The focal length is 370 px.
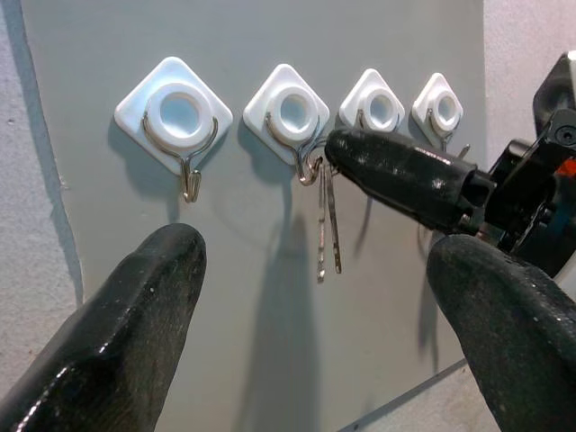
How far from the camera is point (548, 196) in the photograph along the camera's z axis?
0.437ft

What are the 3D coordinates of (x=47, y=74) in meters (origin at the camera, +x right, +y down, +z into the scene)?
(-0.095, -0.054, 0.142)

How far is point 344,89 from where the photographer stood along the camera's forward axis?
21.3cm

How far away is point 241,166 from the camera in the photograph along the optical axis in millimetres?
185

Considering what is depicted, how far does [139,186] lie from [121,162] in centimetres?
1.3

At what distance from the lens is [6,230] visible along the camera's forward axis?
142 millimetres

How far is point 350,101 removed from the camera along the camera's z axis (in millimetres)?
212

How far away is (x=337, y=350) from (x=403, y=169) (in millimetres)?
127

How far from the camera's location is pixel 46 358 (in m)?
0.055

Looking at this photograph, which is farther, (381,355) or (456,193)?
(381,355)

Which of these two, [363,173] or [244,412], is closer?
[363,173]

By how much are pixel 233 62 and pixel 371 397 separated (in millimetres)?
222

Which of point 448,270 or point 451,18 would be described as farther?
point 451,18

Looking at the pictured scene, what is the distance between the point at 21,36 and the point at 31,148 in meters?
0.042

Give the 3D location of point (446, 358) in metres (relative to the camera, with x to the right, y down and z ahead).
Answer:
(0.120, 0.112, 0.283)

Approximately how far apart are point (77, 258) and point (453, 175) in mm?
158

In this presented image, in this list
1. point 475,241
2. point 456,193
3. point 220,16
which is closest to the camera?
point 475,241

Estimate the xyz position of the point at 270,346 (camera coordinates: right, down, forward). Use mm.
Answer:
(-12, 72, 201)

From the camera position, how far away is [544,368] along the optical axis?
0.200 feet

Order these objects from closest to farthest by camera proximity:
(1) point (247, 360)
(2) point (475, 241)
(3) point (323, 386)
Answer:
(2) point (475, 241), (1) point (247, 360), (3) point (323, 386)

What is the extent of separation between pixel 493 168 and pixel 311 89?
0.334 feet

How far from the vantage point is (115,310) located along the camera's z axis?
0.061 m

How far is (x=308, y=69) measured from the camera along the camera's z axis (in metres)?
0.200
